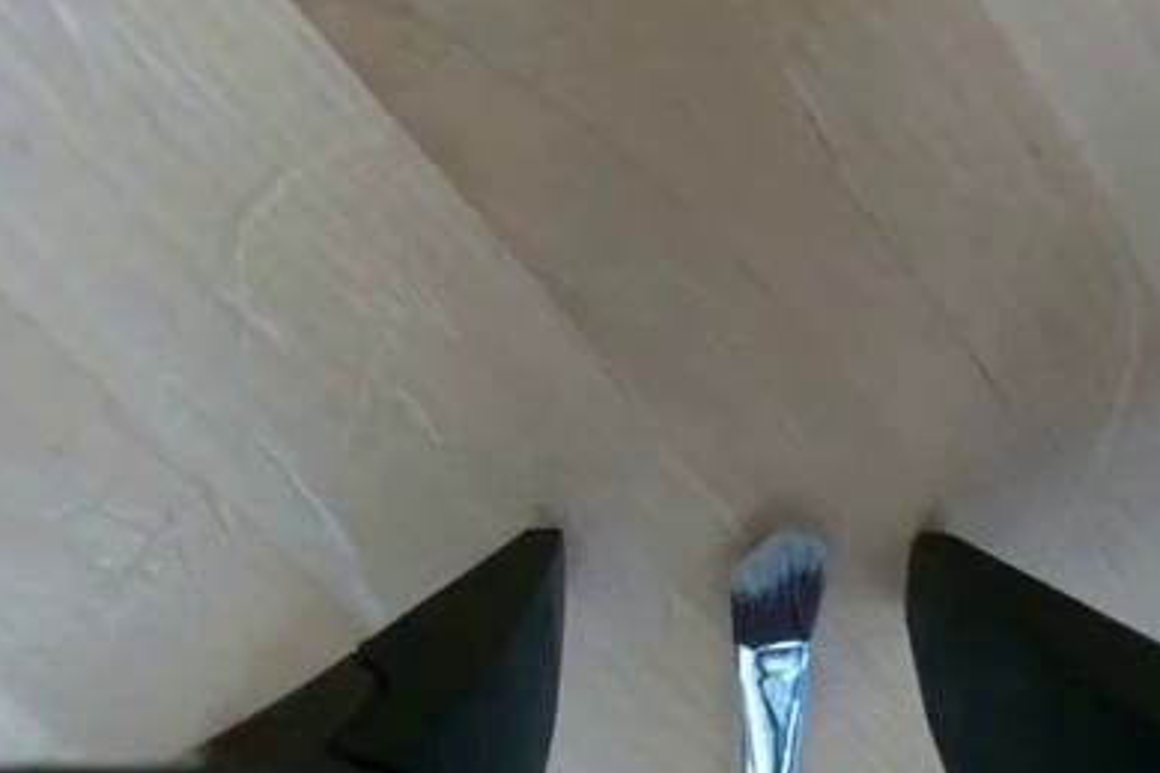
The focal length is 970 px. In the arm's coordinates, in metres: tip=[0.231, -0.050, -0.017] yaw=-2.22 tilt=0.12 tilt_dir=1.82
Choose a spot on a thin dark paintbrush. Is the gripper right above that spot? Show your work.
Thin dark paintbrush: pixel (764, 744)
Where the gripper would land: (748, 572)
Offset right in the picture ≈ 0.003 m
Offset up in the picture ≈ -0.024 m
Picture right, in the arm's axes = (cos(yaw), sin(yaw)) = (cos(-2.22), sin(-2.22)) = (-0.605, -0.797)
Picture up, in the arm's axes = (-sin(yaw), cos(yaw)) = (0.797, -0.605)
Move = offset right * picture right + offset up * picture up = 0.003 * (-0.605, -0.797) + (-0.024) * (0.797, -0.605) = (-0.021, 0.012) m
Goal = tip + move = (0.231, -0.050) + (-0.021, 0.012) = (0.210, -0.038) m
Length of the move = sqrt((-0.021)^2 + 0.012^2) = 0.024 m
Lined up (within 0.02 m)? 0.024 >= 0.02, so no
